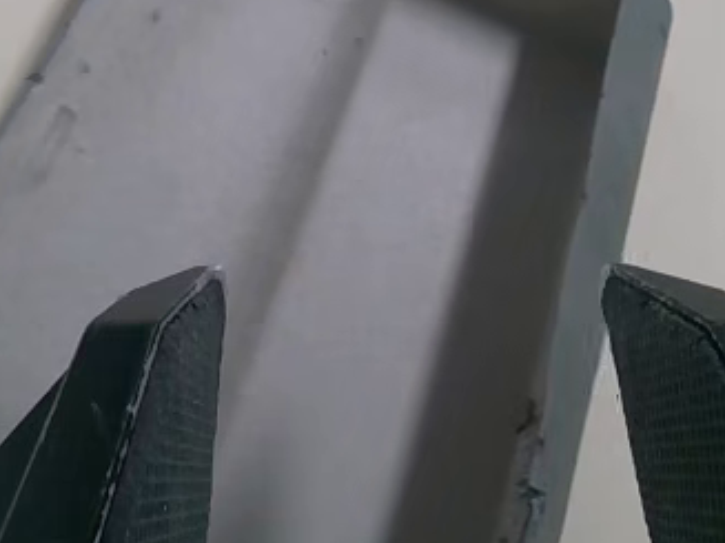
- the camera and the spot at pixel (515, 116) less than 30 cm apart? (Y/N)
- Y
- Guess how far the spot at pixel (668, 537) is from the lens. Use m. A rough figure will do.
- The depth is 0.09 m.
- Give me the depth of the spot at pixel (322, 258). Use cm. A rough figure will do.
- Roughly 17 cm.
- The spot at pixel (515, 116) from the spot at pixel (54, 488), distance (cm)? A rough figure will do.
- 15 cm
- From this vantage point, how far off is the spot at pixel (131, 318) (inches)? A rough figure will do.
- Around 3 in.
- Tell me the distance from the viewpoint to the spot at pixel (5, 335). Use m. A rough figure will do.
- Depth: 0.16 m.
